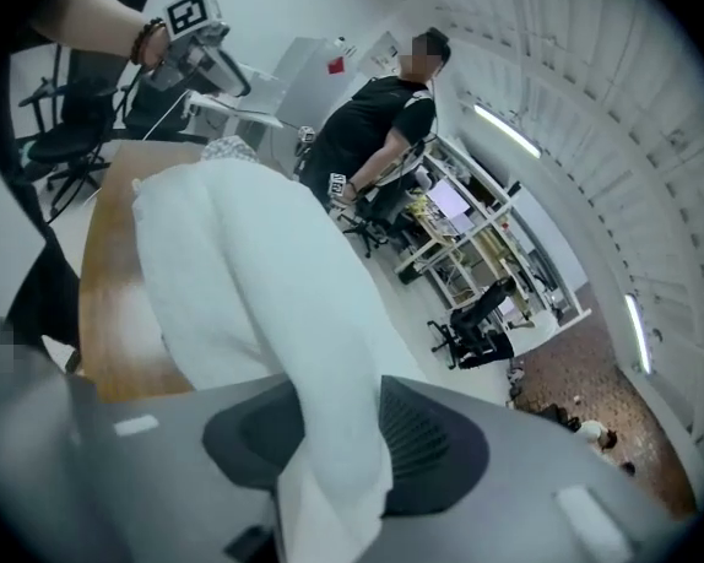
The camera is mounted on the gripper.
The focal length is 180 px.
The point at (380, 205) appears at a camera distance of 188.6 cm.
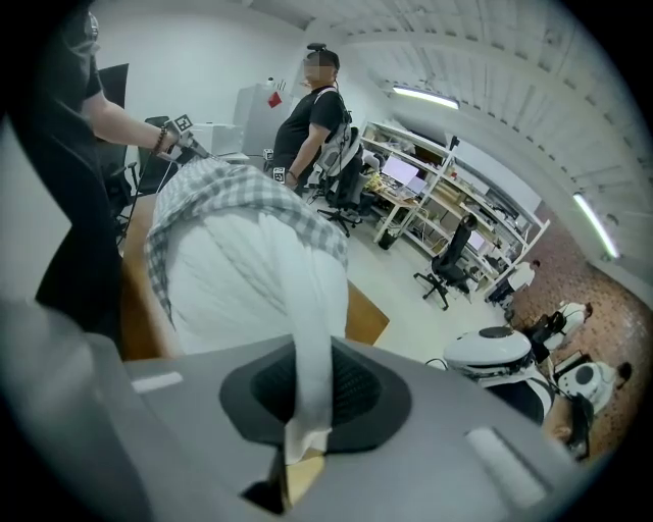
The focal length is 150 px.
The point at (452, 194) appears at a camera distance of 220.3 cm.
